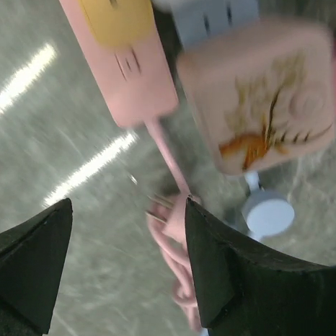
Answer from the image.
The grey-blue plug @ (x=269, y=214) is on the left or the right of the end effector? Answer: Right.
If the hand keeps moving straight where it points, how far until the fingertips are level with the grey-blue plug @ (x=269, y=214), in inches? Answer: 1.4 inches.
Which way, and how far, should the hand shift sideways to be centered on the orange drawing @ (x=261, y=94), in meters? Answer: Right 0.057 meters.
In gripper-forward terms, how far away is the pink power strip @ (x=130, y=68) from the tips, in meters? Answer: 0.072 meters.
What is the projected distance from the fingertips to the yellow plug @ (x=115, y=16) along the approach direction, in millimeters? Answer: 54 millimeters.
